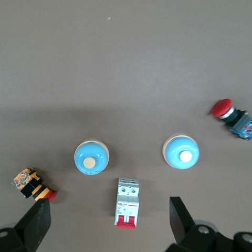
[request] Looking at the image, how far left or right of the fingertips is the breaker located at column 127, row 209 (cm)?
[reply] Right: 2.0 centimeters.
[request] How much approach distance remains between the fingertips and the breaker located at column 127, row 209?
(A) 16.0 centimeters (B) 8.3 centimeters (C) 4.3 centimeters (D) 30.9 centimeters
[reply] (A) 16.0 centimeters
